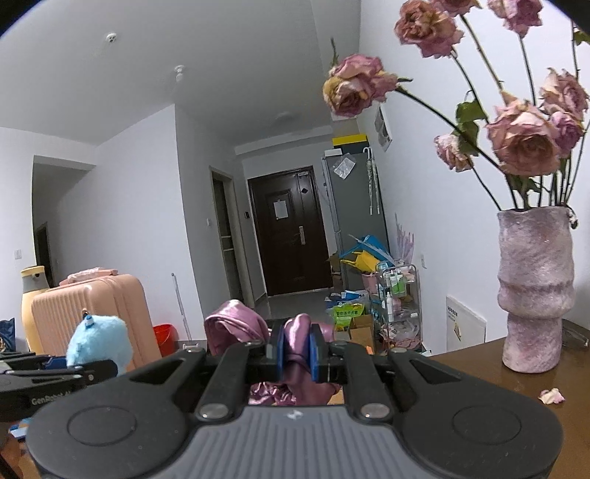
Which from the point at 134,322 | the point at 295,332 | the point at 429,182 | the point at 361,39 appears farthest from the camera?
the point at 361,39

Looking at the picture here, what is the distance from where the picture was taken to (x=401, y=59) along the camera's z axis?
1.042 meters

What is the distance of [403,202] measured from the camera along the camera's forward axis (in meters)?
1.904

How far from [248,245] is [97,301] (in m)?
4.209

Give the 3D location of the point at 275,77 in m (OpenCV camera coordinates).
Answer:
(-0.222, -2.037, 2.459)

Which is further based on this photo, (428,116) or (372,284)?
(372,284)

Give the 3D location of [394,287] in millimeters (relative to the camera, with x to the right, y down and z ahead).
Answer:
(646, 144, 1728)

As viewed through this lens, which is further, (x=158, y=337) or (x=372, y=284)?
(x=158, y=337)

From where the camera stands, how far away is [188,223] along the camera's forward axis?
2702 millimetres

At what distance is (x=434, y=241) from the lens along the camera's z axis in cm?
133.5

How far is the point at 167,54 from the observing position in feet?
5.316

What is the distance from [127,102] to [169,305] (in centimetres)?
229.6

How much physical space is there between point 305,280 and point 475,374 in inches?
177.63

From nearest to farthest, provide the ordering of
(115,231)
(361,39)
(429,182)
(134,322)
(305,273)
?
(134,322) < (429,182) < (361,39) < (115,231) < (305,273)

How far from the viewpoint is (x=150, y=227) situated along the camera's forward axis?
8.786ft

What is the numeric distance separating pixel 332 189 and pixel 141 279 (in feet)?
7.700

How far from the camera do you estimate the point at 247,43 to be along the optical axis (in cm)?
177.8

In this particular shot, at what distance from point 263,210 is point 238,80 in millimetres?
2606

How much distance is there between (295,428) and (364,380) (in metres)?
0.027

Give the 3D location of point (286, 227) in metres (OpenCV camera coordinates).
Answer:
(-0.165, -0.667, 4.775)

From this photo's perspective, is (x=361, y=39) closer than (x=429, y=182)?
No

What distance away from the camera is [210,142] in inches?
133.45

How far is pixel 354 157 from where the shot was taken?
2.739m
